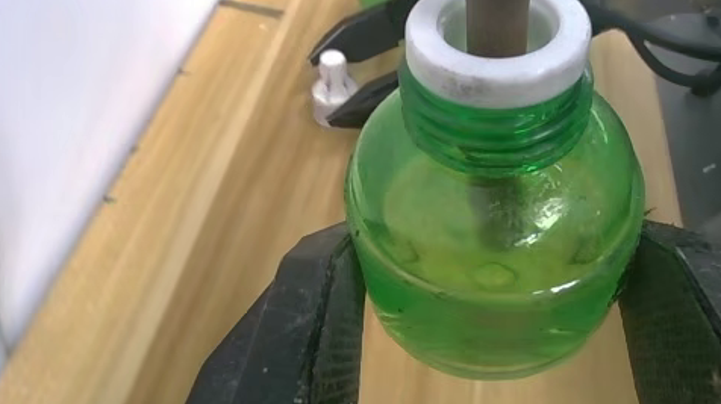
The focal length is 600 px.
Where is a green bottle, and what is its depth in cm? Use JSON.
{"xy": [496, 195], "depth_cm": 7.5}
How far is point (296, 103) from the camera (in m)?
0.338
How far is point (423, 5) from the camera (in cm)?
7.3
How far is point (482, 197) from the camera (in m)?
0.075
